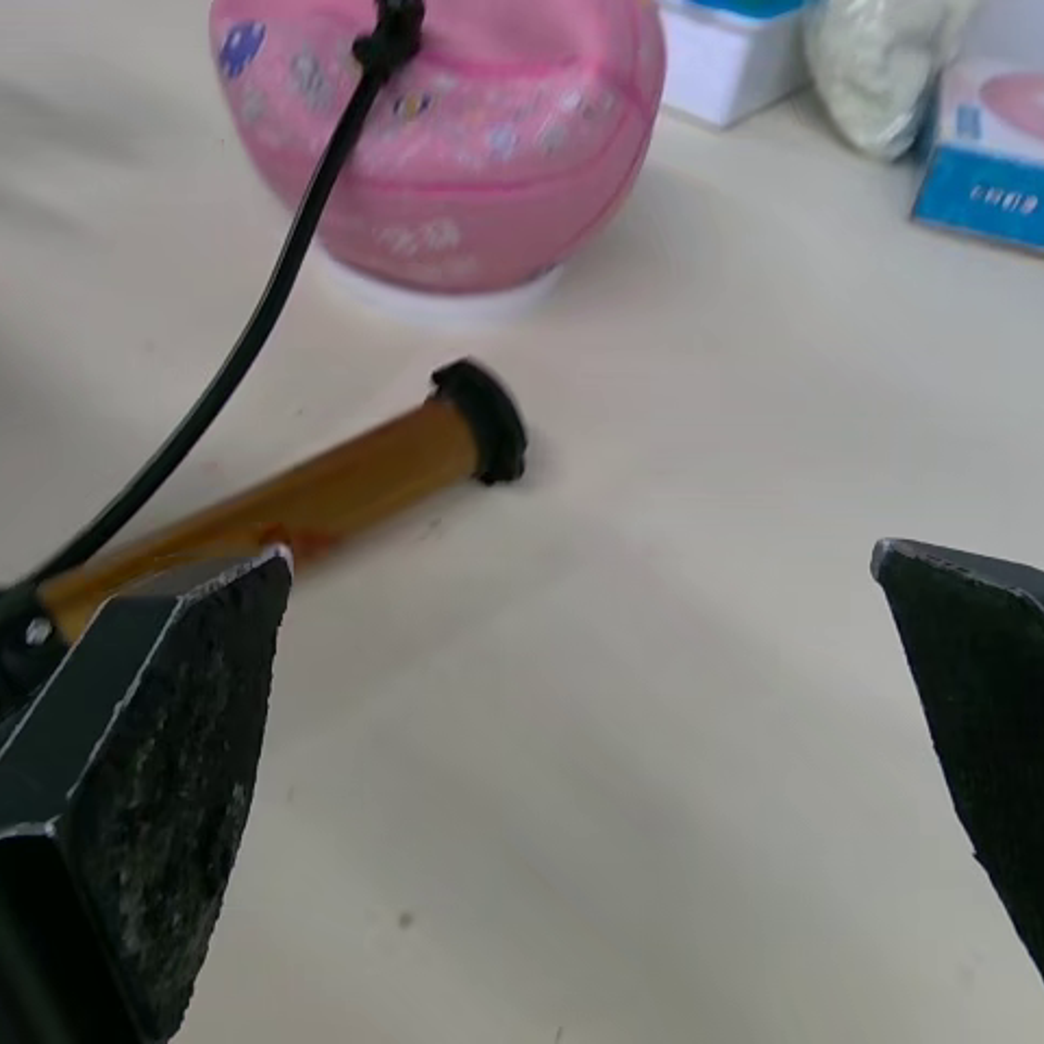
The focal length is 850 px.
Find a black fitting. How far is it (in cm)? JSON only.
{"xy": [466, 386], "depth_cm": 28.0}
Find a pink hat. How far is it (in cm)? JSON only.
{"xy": [499, 153], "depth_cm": 28.3}
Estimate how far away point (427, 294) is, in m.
0.355
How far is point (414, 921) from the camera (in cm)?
19.9
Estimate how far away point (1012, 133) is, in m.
0.455
